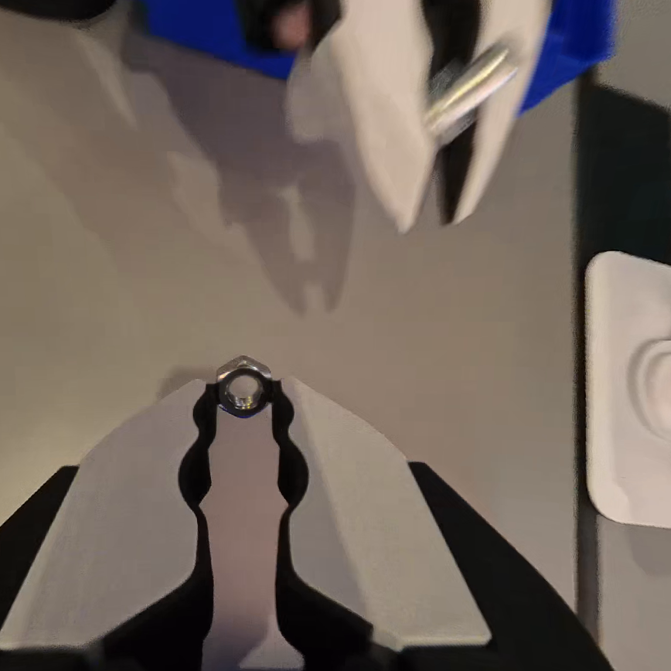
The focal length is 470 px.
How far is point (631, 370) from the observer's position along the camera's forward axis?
44.4 centimetres

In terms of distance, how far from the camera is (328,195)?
1.209ft

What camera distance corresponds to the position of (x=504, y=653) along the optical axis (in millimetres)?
61

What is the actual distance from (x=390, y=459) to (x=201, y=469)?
4.0 centimetres

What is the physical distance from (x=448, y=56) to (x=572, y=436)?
32.7cm

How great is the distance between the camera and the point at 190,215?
1.044 ft

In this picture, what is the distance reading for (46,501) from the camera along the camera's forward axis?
0.074 meters

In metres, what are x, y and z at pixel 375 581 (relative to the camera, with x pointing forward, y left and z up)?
(0.069, -0.006, -0.038)

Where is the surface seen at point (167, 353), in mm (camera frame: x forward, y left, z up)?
(286, 108, -12)

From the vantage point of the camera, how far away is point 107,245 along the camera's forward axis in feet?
0.946

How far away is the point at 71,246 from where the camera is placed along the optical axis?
0.279 m

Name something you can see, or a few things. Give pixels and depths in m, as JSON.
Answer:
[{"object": "small silver nut", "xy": [242, 389], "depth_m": 0.141}, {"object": "bolt", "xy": [467, 84], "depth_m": 0.143}]

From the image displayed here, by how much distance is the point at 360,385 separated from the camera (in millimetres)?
337

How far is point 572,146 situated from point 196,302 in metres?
0.367
